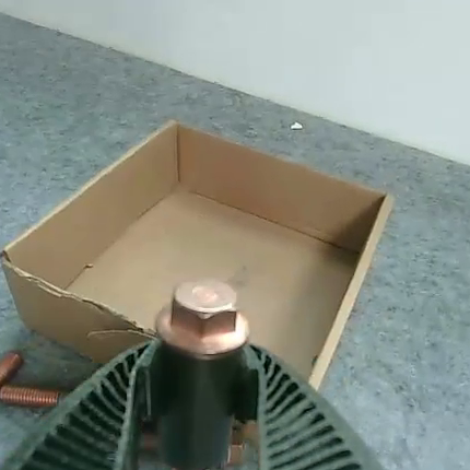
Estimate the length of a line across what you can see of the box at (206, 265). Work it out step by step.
Real span ~ 15.1 cm
Opposite edges: (52, 213), (348, 313)
Span in the image = sqrt((348 - 52)**2 + (313 - 213)**2) = 312 px
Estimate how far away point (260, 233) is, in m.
0.333
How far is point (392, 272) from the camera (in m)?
0.320
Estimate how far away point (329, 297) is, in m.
0.296
